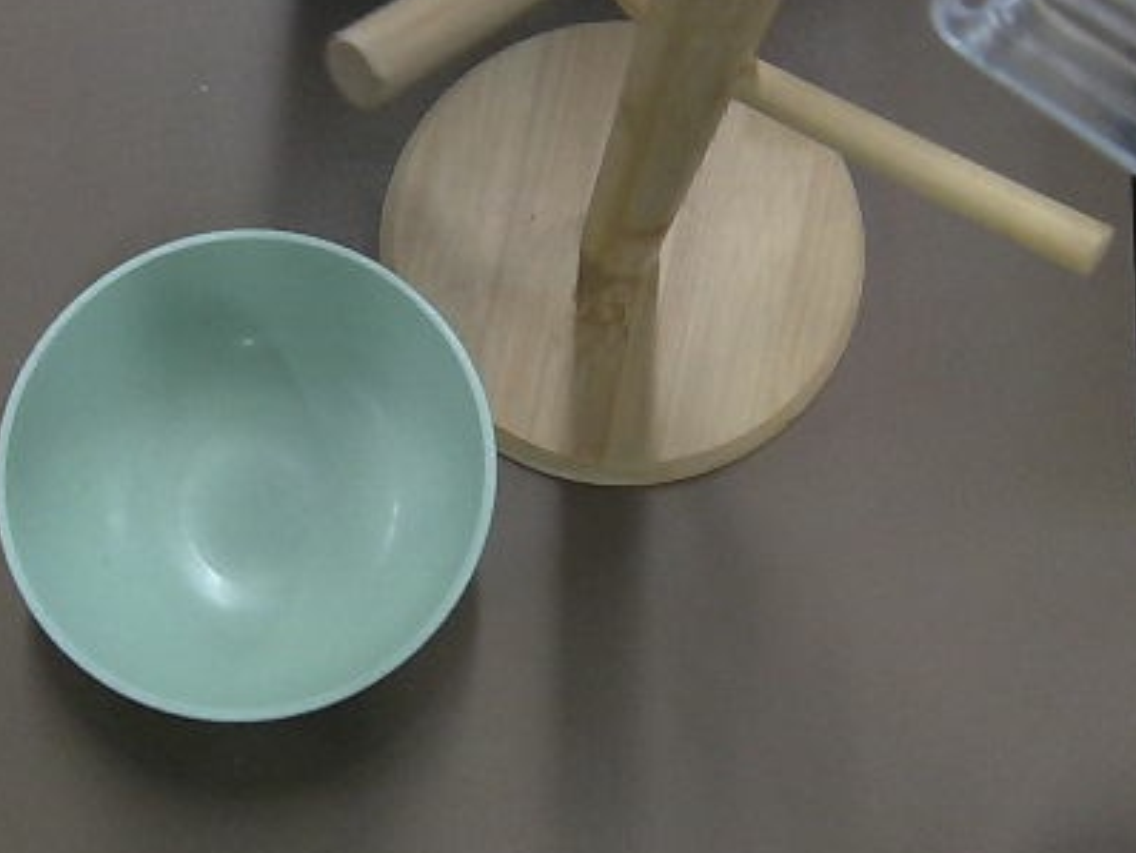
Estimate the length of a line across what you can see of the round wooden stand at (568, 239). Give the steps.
Actual size ≈ 14.8 cm
Edges: (410, 140), (814, 392)
Size in the image = sqrt((814 - 410)^2 + (392 - 140)^2) = 476 px
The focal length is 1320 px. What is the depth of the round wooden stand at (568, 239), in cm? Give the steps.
Depth = focal length * actual size / size in the image = 1320 * 14.8 / 476 = 41.0 cm
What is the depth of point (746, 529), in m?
0.40
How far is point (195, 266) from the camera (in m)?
0.37
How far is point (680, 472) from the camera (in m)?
0.40
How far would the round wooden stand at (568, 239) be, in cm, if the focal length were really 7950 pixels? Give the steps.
Depth = focal length * actual size / size in the image = 7950 * 14.8 / 476 = 247.2 cm
